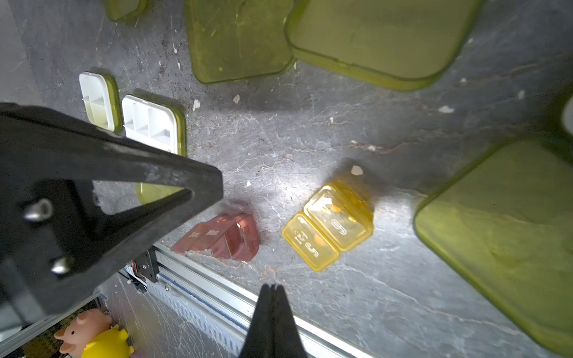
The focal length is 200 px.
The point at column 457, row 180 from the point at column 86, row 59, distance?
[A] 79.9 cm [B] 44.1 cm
[B]
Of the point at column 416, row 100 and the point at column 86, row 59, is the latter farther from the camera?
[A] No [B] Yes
[B]
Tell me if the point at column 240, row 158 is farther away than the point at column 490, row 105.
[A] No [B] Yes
[B]
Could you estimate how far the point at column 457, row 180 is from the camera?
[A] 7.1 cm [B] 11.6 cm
[B]
